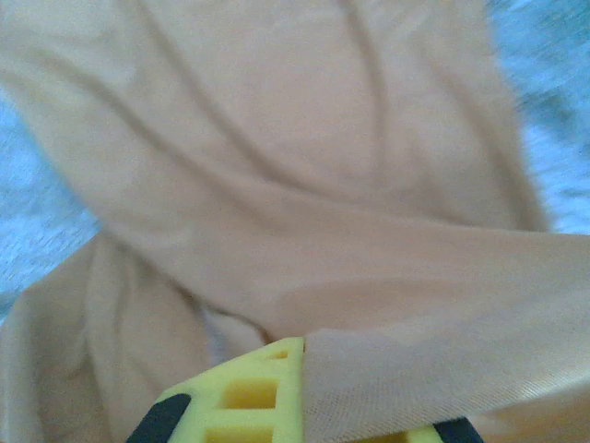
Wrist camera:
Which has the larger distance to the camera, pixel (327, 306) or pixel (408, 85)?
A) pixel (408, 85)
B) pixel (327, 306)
A

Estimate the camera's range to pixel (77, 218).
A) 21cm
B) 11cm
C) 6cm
A

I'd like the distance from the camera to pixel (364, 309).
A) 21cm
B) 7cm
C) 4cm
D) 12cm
A

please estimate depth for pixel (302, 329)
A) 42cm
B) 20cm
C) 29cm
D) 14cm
B

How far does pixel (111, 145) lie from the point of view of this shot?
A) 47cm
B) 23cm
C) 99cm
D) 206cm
B

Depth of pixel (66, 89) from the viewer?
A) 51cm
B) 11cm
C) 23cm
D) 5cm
C

